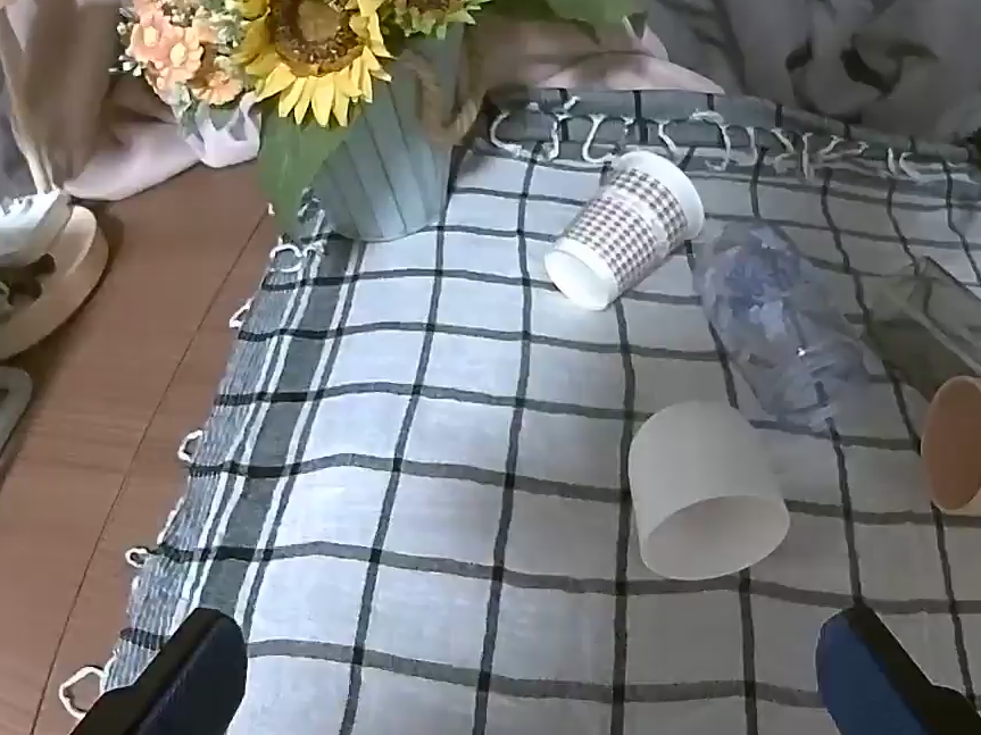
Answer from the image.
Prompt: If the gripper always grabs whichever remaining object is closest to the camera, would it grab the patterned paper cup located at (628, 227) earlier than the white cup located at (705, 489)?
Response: no

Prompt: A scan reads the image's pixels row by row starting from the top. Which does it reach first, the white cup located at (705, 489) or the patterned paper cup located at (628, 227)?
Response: the patterned paper cup

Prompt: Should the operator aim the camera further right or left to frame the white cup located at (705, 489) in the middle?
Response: right

